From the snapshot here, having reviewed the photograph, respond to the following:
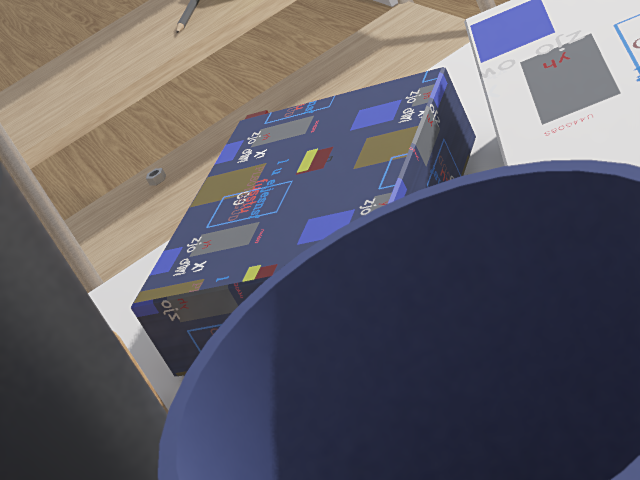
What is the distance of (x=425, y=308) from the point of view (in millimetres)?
231

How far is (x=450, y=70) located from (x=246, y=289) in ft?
0.472

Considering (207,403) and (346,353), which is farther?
(346,353)

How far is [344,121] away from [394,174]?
44 millimetres

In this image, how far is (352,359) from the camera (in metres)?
0.230

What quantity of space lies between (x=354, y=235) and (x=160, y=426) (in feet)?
0.158

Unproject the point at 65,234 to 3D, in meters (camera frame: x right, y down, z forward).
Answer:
(-0.249, -0.005, 1.275)

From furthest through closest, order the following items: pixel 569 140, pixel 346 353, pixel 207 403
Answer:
pixel 569 140
pixel 346 353
pixel 207 403

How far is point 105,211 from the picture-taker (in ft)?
4.838

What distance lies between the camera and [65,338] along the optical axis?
20.6cm

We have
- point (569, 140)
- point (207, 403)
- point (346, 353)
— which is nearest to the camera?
point (207, 403)

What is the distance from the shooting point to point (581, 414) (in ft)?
0.796

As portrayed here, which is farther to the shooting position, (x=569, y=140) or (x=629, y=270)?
(x=569, y=140)

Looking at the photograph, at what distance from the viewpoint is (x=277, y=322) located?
0.220 meters

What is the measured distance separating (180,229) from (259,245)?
36mm

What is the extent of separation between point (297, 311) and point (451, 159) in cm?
15.7

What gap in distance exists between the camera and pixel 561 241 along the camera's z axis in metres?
0.219

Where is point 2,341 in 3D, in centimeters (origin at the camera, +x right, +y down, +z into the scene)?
(-4.7, 1.5, 19.2)

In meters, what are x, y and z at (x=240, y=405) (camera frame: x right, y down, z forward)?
(-0.013, 0.027, 0.214)

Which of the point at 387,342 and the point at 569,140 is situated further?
the point at 569,140

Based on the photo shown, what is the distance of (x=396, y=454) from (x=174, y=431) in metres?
0.058

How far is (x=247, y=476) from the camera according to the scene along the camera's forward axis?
21.2cm

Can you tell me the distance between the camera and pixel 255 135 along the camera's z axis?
15.58 inches
